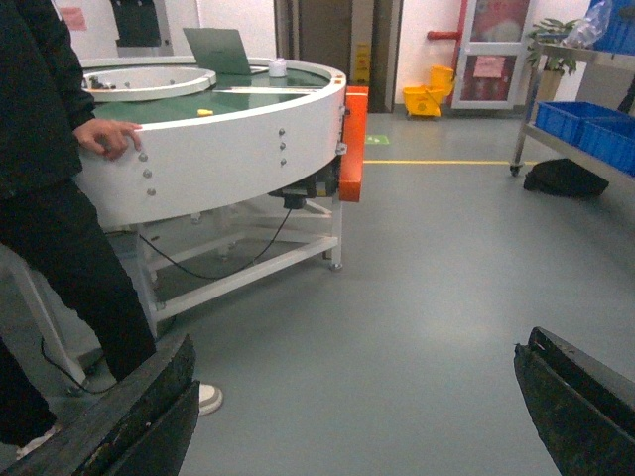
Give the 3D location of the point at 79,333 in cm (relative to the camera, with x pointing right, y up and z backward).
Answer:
(-74.8, -25.5, -121.5)

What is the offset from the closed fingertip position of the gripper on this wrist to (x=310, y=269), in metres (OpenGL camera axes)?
(-0.090, -0.073, -1.850)

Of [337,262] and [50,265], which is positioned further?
[337,262]

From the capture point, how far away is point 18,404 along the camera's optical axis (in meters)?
1.017

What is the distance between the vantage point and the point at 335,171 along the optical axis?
1555mm

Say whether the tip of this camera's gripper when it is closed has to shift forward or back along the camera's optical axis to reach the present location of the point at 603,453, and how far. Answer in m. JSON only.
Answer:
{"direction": "back", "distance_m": 0.024}

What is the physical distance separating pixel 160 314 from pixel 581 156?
228.9 cm

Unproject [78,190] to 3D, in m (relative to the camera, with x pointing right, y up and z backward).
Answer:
(-0.546, 0.130, -0.882)

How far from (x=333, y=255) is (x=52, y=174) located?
1.261 metres

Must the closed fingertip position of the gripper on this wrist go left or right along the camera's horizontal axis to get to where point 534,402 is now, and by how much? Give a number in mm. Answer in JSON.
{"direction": "right", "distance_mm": 42}

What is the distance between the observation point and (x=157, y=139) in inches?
37.72

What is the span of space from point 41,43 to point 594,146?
2.451 meters

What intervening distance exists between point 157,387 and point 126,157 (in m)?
0.996

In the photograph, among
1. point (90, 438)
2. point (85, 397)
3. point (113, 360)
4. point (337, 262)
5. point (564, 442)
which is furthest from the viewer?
point (337, 262)

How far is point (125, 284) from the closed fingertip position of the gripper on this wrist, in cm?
100.1

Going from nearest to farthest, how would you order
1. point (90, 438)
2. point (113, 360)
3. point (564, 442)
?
point (90, 438) → point (564, 442) → point (113, 360)

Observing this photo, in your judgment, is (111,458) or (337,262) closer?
(111,458)

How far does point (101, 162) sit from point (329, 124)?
2.401 ft

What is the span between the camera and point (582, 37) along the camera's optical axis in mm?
2286

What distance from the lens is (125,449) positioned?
0.238ft

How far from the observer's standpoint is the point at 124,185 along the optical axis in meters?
0.974

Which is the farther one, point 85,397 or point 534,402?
point 85,397

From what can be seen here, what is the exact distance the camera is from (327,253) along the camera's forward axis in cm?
202.5

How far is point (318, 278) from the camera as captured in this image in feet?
6.178

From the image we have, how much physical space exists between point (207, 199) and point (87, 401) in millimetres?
786

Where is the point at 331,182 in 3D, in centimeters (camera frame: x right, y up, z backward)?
(2.0, 25.7, -155.3)

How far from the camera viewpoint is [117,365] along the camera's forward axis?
1060 millimetres
